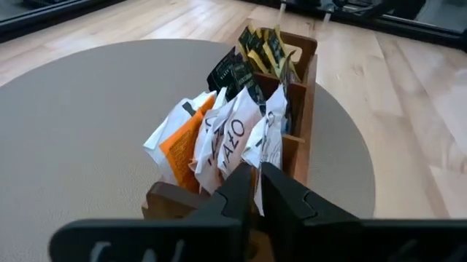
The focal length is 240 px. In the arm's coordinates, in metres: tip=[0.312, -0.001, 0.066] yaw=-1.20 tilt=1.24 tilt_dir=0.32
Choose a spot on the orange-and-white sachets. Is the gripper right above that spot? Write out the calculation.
Orange-and-white sachets: at (218, 138)
Going straight down, the gripper lands at: (234, 244)
Gap right in the picture ≈ -0.019 m
Gap up in the picture ≈ 0.019 m
Picture right, in the arm's axes = (cos(yaw), sin(yaw)) = (cos(-1.20), sin(-1.20)) = (0.362, -0.932)
Picture up, in the arm's axes = (-sin(yaw), cos(yaw)) = (0.932, 0.362)
Move = gap right × picture right + gap up × picture up = -0.019 × (0.362, -0.932) + 0.019 × (0.932, 0.362) = (0.011, 0.025) m
Goal = tip + move = (0.312, -0.001) + (0.011, 0.025) = (0.323, 0.024) m
Length of the move = √(0.011² + 0.025²) = 0.027 m
Lined up (within 0.02 m)? 0.027 ≥ 0.02, so no
